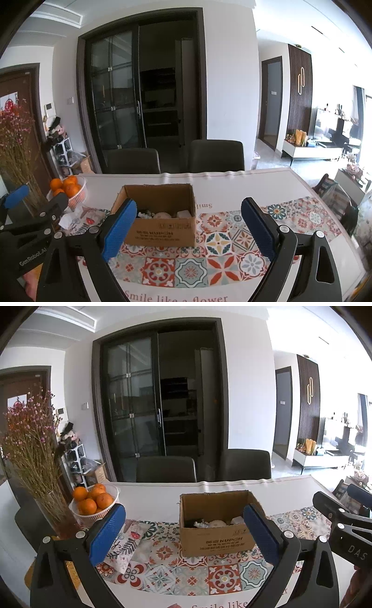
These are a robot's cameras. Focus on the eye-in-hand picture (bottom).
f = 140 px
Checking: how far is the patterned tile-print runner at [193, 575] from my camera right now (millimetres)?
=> 320 mm.
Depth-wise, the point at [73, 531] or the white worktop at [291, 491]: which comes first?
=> The point at [73, 531].
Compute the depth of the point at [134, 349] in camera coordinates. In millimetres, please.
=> 1212 mm.
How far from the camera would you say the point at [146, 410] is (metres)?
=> 1.532 m.
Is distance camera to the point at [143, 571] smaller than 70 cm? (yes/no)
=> Yes.
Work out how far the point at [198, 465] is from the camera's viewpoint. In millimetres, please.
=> 1946 mm.
